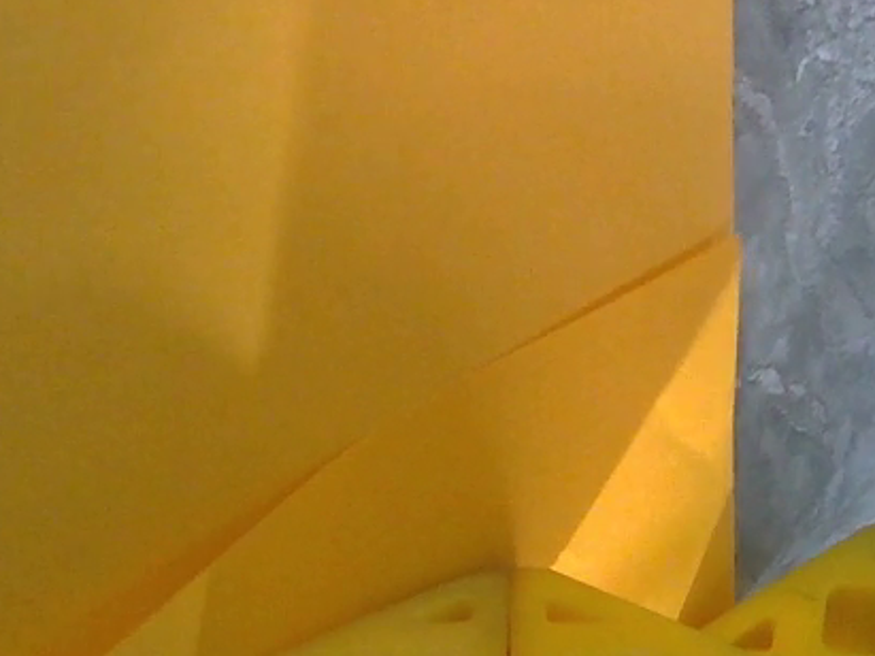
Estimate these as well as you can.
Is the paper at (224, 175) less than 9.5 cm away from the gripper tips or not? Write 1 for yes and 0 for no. 1
